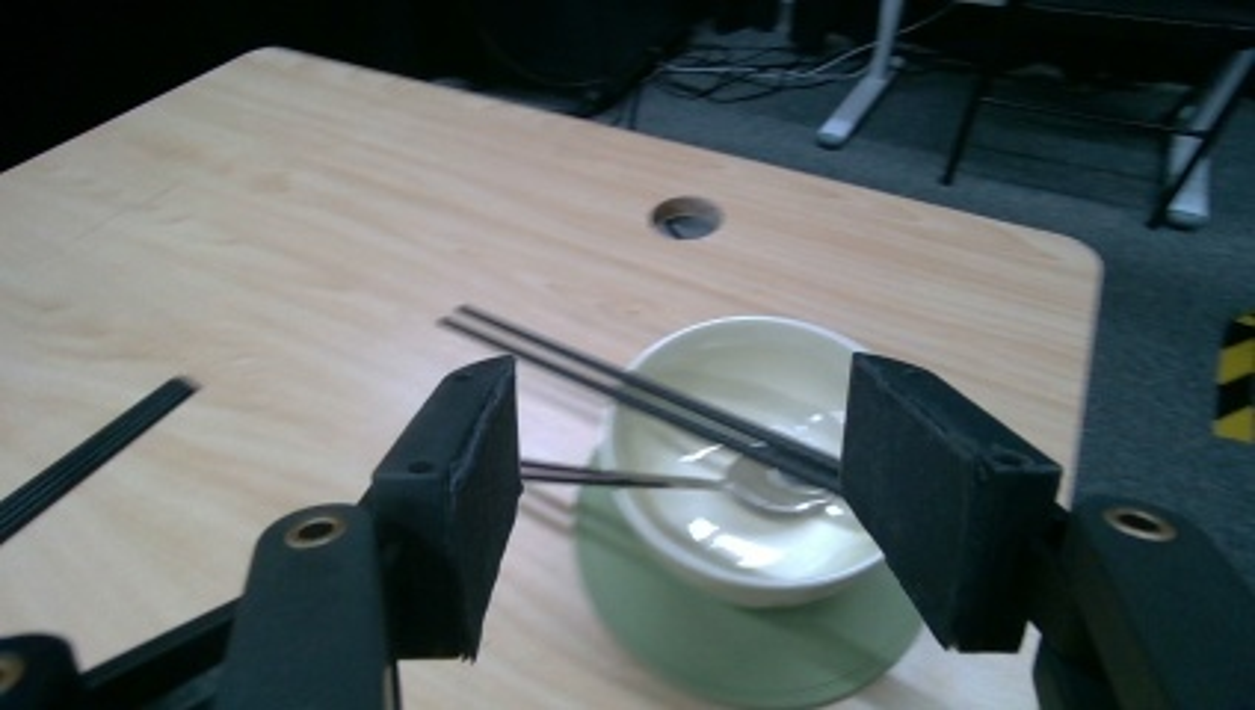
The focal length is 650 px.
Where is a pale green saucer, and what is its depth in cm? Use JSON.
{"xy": [791, 658], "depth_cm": 25.1}
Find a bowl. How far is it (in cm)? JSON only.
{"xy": [759, 365], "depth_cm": 28.9}
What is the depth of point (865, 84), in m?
1.78
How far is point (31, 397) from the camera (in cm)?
37.0
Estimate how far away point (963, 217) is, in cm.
43.0
